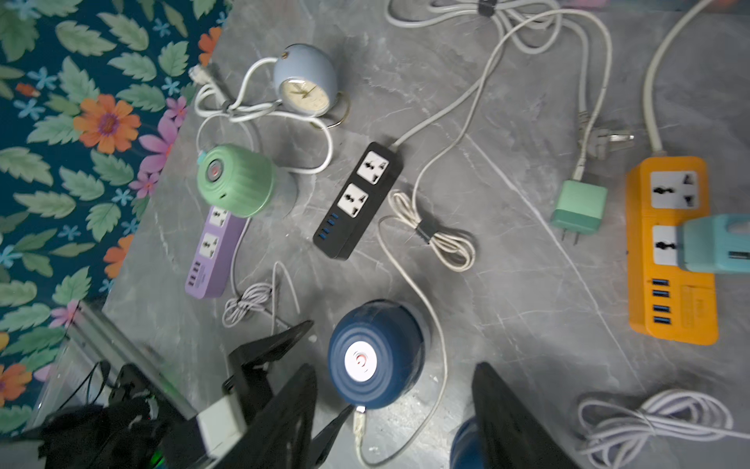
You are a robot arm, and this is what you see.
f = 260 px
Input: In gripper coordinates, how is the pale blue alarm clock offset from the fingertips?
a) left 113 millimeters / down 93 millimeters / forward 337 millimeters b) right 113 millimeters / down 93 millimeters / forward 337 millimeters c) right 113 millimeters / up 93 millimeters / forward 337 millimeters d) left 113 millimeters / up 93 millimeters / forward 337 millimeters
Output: d) left 113 millimeters / up 93 millimeters / forward 337 millimeters
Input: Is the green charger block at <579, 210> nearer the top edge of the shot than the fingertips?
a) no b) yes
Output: b) yes
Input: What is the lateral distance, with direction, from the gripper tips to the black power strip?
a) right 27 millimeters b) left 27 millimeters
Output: b) left 27 millimeters
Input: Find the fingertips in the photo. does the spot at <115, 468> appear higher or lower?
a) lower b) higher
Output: a) lower
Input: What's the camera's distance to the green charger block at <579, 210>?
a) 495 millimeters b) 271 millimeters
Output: b) 271 millimeters
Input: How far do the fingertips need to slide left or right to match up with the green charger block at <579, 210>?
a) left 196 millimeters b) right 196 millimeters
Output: b) right 196 millimeters
